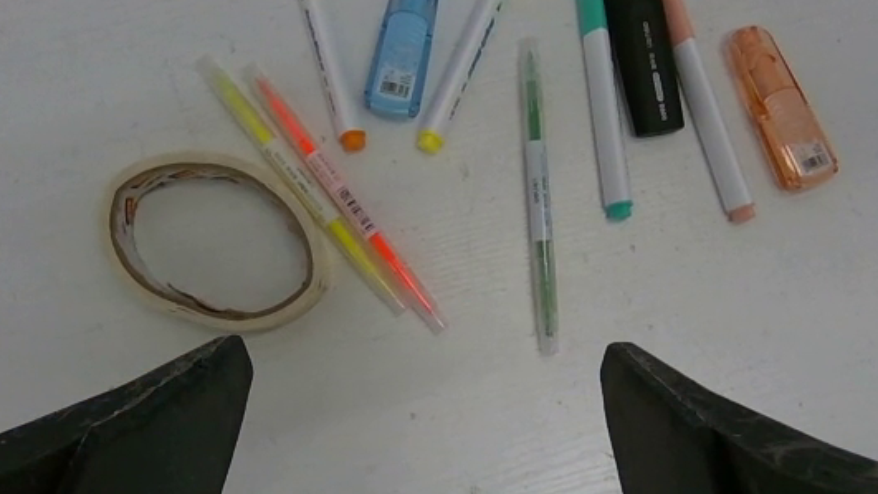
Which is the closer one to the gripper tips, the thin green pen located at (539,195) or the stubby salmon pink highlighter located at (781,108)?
The thin green pen
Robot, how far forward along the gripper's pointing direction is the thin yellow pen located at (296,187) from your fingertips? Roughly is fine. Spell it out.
One hundred forty-two millimetres
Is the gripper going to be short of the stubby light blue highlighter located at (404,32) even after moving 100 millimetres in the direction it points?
Yep
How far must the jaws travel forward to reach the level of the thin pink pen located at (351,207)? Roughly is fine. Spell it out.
One hundred thirty-six millimetres
